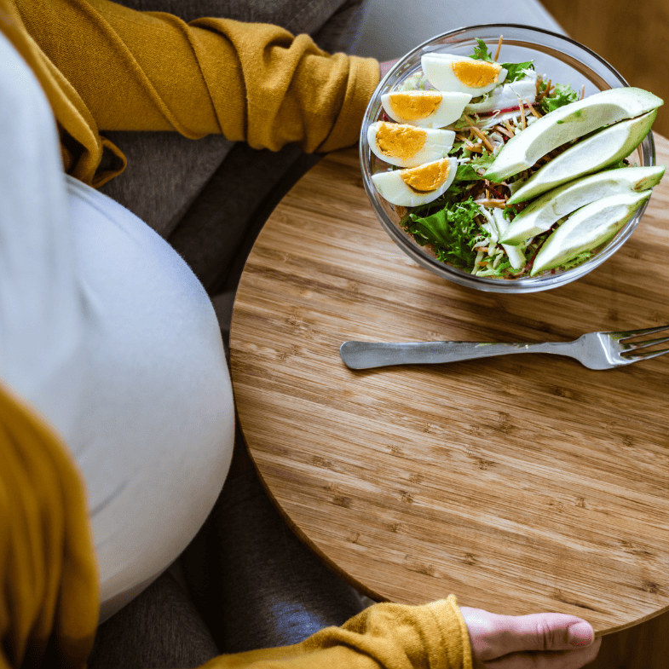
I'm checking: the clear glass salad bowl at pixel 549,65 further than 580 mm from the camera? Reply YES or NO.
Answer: NO.
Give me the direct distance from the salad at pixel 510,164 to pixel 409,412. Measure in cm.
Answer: Roughly 14.3 cm.
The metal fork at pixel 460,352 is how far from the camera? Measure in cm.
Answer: 38.0 cm.
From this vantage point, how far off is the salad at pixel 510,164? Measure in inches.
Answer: Its depth is about 14.0 in.
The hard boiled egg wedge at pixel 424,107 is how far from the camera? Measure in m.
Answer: The depth is 0.375 m.
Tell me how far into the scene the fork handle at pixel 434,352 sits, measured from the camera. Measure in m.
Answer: About 0.381 m.
